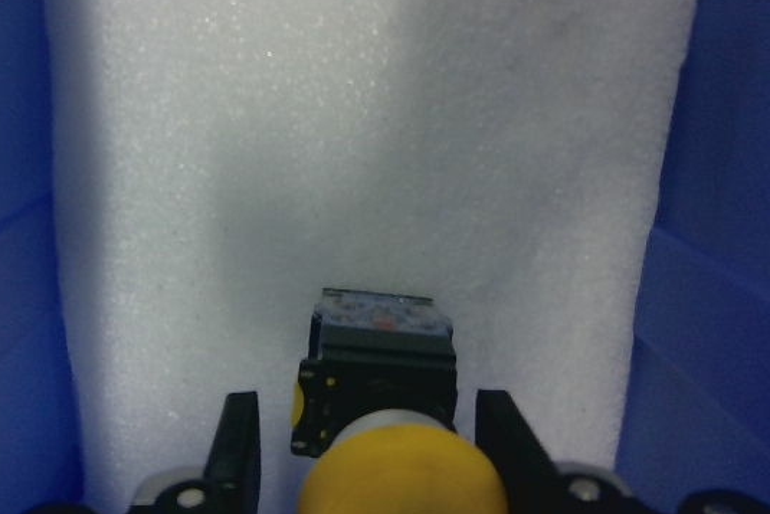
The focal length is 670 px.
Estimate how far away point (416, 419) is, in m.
0.131
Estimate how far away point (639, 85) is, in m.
0.177
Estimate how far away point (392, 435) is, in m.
0.125
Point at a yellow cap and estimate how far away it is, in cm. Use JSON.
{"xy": [403, 483], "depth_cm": 11.9}
